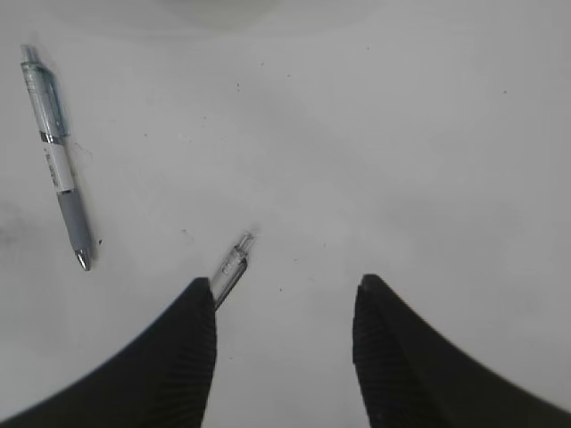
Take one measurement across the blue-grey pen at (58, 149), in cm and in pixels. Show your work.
Real span ≈ 14.9 cm
Edges: (30, 45), (90, 267)
Span in pixels = √((90 - 30)² + (267 - 45)²) = 230 px
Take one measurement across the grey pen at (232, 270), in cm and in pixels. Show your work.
Real span ≈ 1.5 cm
Edges: (222, 263), (240, 276)
Span in pixels = √((240 - 222)² + (276 - 263)²) = 22 px
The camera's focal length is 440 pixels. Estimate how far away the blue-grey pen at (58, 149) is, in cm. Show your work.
Depth = focal length × real span / span in pixels = 440 × 14.9 / 230 = 28.5 cm
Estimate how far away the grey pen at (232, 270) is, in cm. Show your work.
Depth = focal length × real span / span in pixels = 440 × 1.5 / 22 = 30.0 cm
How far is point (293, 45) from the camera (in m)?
0.29
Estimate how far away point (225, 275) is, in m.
0.30
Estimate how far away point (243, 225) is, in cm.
30.6
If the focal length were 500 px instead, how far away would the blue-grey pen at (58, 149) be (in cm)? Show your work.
Depth = focal length × real span / span in pixels = 500 × 14.9 / 230 = 32.4 cm
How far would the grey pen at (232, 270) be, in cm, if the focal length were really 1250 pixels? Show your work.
Depth = focal length × real span / span in pixels = 1250 × 1.5 / 22 = 85.2 cm
